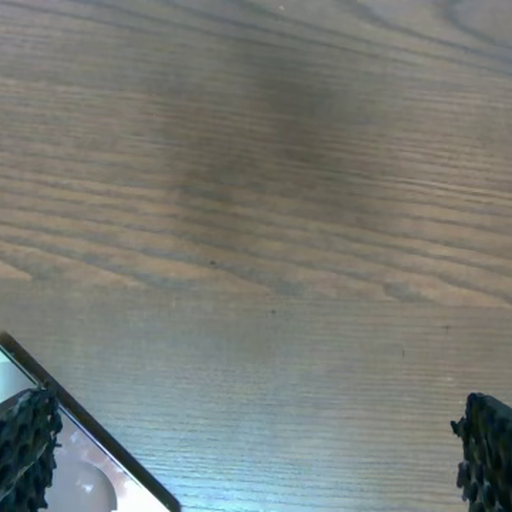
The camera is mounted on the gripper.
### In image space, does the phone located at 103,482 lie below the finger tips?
Yes

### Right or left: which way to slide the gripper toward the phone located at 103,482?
Left

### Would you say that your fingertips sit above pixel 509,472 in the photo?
Yes

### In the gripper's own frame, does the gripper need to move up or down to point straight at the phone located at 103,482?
Down

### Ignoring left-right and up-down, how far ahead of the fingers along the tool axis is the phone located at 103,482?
118 mm

